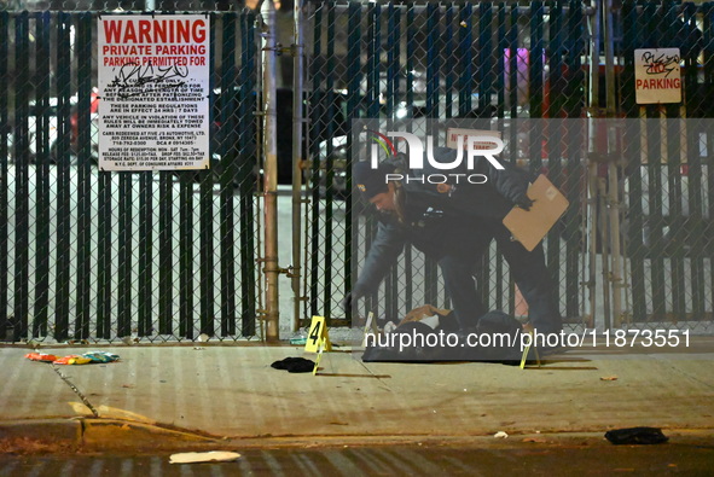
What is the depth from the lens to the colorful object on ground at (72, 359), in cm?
1612.5
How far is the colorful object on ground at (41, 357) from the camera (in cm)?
1624.2
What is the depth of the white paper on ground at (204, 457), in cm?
1205.5
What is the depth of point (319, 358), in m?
16.125
